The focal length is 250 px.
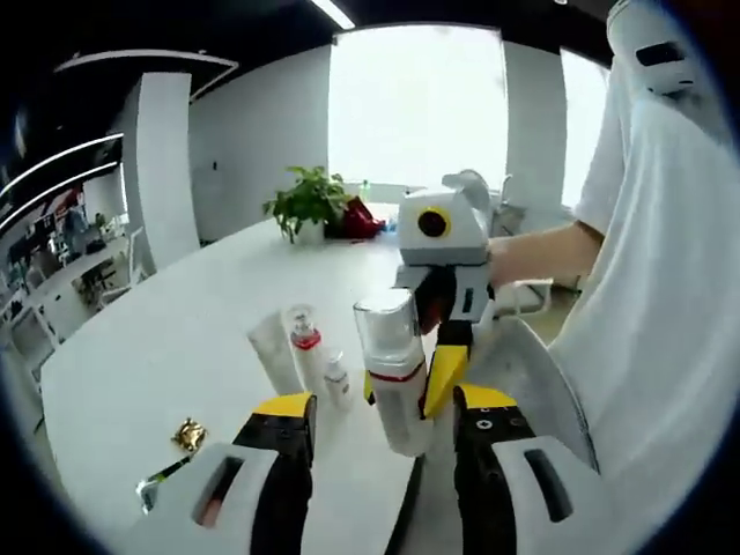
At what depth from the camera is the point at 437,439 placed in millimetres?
303

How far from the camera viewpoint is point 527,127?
5.359 ft

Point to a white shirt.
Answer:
[659,289]

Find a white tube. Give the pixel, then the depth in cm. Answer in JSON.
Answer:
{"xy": [271, 347], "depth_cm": 27.3}

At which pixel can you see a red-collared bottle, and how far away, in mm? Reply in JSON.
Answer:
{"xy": [305, 345], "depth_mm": 318}

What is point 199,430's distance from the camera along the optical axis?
0.884ft

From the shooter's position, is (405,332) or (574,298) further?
(574,298)

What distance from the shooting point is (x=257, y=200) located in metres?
2.665

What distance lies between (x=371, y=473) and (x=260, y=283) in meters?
0.650

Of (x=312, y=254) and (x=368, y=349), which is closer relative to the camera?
(x=368, y=349)

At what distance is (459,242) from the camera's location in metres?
0.189

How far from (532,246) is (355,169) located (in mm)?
2343

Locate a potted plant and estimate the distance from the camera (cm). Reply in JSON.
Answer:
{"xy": [308, 204], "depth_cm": 92.9}

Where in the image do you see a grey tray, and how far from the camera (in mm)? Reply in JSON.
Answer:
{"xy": [526, 364], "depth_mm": 231}

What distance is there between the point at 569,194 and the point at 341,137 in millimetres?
2382

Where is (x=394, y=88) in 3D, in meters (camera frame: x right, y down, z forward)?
(0.191, -1.829, 1.855)

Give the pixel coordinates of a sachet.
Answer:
[152,490]

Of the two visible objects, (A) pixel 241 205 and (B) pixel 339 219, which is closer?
(B) pixel 339 219

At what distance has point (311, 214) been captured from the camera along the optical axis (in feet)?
3.091

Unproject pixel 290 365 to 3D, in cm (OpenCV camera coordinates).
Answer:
(-11.7, 12.3, 31.0)

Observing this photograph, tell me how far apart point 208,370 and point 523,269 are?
0.582 metres

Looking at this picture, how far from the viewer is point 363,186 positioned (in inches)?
62.08

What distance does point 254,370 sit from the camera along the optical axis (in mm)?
416
